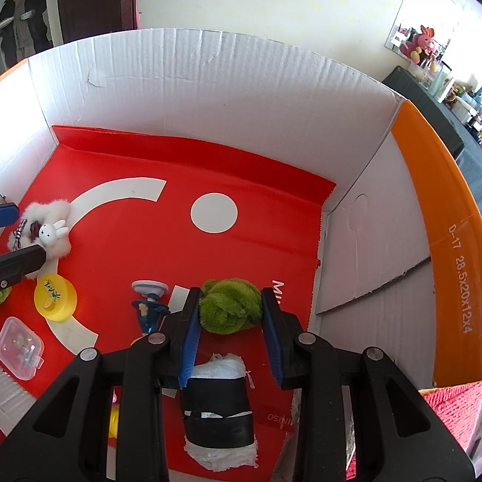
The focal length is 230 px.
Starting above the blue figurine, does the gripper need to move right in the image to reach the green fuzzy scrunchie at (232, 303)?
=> yes
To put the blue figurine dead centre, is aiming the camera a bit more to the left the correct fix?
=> yes
